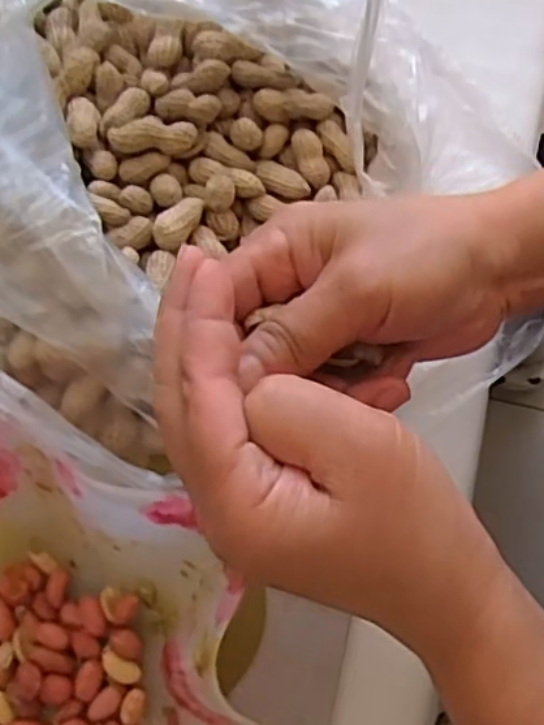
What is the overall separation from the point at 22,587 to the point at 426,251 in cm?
22.9

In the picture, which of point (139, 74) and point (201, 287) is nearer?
point (201, 287)

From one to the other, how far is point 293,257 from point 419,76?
13.6 centimetres

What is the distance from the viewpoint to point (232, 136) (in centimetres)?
36.9

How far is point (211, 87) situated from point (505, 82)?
15.7 cm

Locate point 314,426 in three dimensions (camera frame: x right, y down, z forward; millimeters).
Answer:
(12, 17, 220)

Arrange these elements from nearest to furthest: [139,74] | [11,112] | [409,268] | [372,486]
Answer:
[372,486] < [409,268] < [11,112] < [139,74]

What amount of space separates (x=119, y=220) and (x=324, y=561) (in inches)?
7.53

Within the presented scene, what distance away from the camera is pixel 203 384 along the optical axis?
0.23 metres

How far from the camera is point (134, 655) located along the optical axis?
0.35 m

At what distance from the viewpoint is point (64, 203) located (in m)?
0.31

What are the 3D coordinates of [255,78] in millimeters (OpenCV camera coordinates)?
(-8, -138, 363)

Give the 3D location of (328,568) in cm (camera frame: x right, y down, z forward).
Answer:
(1.7, 5.6, 22.2)

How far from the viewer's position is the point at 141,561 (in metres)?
0.35

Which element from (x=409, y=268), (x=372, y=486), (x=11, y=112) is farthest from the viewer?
(x=11, y=112)

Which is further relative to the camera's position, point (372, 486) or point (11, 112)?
point (11, 112)

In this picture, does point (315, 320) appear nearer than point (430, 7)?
Yes

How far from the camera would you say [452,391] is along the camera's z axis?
1.057 feet

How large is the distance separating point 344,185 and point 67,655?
0.24 m

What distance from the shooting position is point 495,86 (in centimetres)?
38.7

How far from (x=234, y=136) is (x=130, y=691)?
249mm

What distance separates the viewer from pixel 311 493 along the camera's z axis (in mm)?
220

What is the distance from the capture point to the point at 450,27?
0.39 m
